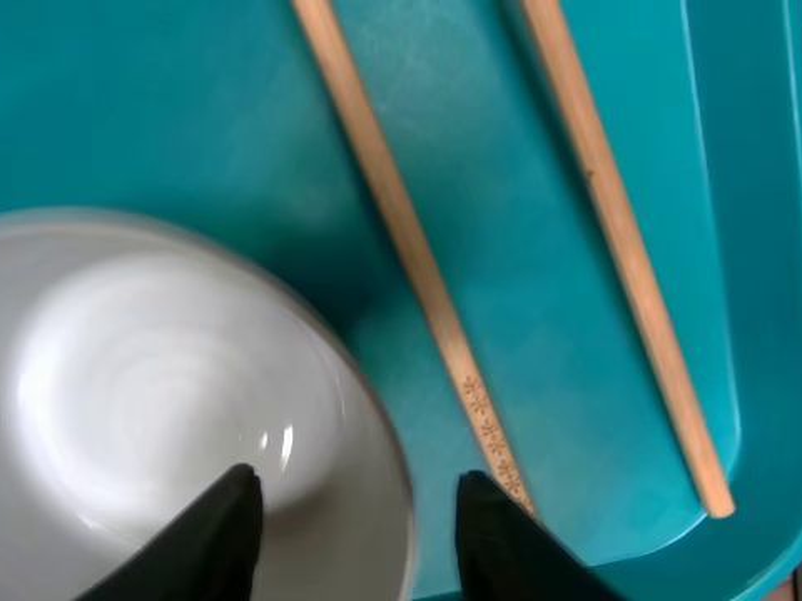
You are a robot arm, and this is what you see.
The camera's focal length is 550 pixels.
> Relative to the gripper's current aim, how far over and up or down is the teal tray located at (159, 101)?
Left 4.9 cm and up 5.8 cm.
> Compute the distance along the gripper's forward axis from the finger tips to the white bowl located at (76, 401).
About 3.9 cm.
> Which way is the white bowl located at (76, 401) from the fingertips, left or right, and how far?
Left 7.0 cm.
> In the direction the gripper is pointing, how far off is the teal tray located at (159, 101)?
About 7.1 cm.
